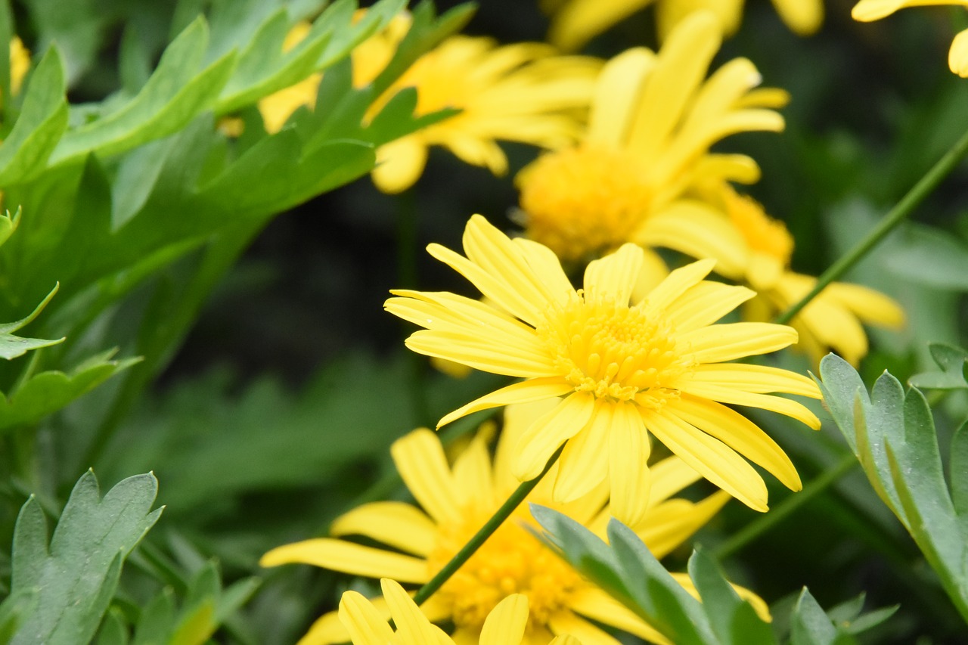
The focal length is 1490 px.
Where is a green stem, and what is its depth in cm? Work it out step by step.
Location: (483, 533)
Endpoints: (417, 603), (563, 444)
Apparent size = √((563 − 417)² + (603 − 444)²) = 216 px
Actual size ≈ 2.5 cm
Depth = focal length × actual size / apparent size = 1490 × 2.5 / 216 = 17.2 cm
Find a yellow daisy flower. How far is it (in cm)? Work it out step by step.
Location: (612, 366)
Endpoints: (400, 290), (818, 427)
Apparent size = √((818 − 400)² + (427 − 290)²) = 440 px
Actual size ≈ 5.3 cm
Depth = focal length × actual size / apparent size = 1490 × 5.3 / 440 = 17.9 cm
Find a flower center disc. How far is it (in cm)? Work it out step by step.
Location: (614, 351)
Endpoints: (546, 321), (680, 376)
Apparent size = √((680 − 546)² + (376 − 321)²) = 145 px
Actual size ≈ 1.8 cm
Depth = focal length × actual size / apparent size = 1490 × 1.8 / 145 = 18.5 cm
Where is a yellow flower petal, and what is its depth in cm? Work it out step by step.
Location: (349, 559)
Endpoints: (266, 553), (425, 569)
Apparent size = √((425 − 266)² + (569 − 553)²) = 160 px
Actual size ≈ 2.2 cm
Depth = focal length × actual size / apparent size = 1490 × 2.2 / 160 = 20.5 cm
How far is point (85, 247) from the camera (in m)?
0.198
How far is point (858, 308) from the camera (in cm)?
25.3
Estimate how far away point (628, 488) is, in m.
0.168
